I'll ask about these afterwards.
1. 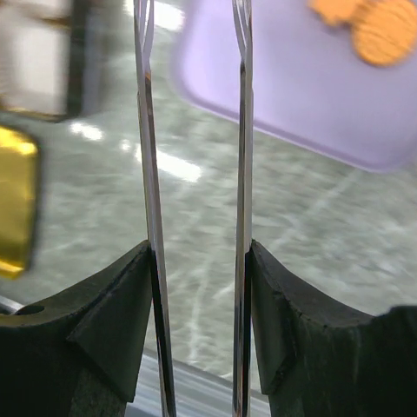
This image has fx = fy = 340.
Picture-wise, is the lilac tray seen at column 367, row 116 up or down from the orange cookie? Down
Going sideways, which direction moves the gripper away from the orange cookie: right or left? Left
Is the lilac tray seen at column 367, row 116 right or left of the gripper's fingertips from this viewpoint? Right
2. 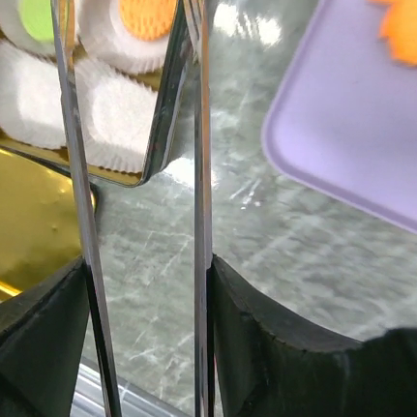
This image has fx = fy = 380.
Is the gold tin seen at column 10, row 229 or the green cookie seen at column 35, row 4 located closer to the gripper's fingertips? The green cookie
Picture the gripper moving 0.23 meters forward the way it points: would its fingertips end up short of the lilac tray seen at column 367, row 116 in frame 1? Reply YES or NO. NO
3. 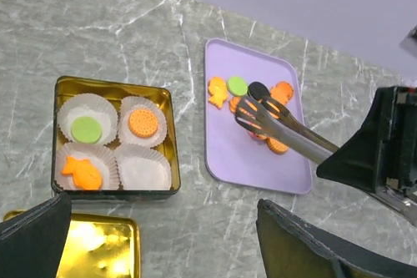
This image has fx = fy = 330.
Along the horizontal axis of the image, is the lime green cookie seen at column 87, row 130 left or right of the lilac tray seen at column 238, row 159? Left
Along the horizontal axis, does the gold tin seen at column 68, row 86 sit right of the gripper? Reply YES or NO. NO
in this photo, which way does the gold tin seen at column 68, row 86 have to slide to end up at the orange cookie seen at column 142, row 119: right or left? Right
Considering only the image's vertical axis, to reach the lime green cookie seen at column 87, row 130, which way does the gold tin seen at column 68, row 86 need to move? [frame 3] Down
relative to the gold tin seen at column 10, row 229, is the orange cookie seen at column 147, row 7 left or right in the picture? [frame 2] Right
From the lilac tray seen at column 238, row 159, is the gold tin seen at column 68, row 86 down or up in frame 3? Up
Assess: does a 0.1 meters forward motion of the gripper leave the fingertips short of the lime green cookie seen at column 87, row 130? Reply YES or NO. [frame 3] YES
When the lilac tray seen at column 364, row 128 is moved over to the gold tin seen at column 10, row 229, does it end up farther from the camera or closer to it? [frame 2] Farther
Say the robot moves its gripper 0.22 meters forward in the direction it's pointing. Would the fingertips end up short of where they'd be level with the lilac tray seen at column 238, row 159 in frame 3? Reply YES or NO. YES
